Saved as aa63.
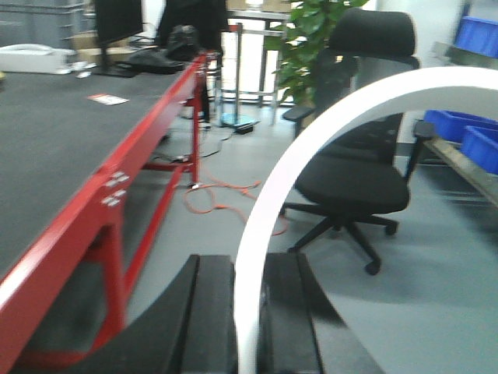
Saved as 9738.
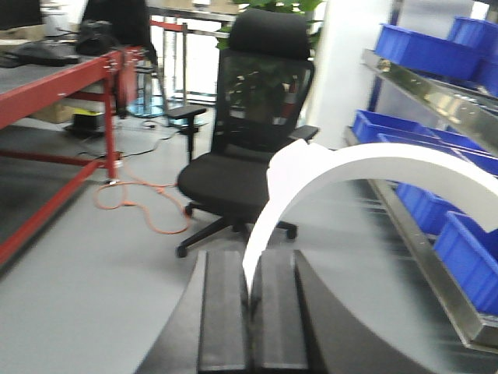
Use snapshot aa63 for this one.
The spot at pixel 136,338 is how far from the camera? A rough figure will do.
8 centimetres

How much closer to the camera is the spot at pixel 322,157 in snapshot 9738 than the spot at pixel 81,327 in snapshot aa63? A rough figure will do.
120 centimetres

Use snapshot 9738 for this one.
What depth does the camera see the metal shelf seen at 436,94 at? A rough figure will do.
140 centimetres

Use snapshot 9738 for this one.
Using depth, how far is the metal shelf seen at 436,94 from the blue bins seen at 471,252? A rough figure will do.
58 centimetres

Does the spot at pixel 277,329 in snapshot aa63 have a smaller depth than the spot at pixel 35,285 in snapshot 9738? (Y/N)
Y

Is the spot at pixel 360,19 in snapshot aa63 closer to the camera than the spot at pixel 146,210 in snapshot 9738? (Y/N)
Y

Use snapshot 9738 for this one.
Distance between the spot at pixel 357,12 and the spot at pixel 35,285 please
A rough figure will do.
225 centimetres

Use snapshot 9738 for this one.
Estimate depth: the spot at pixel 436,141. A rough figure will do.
215 centimetres

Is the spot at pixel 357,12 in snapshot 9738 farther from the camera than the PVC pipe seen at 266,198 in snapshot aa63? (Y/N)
Y

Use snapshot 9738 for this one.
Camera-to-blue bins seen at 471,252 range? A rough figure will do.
117 centimetres

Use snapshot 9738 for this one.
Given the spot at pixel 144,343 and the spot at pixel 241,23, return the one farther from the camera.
the spot at pixel 241,23

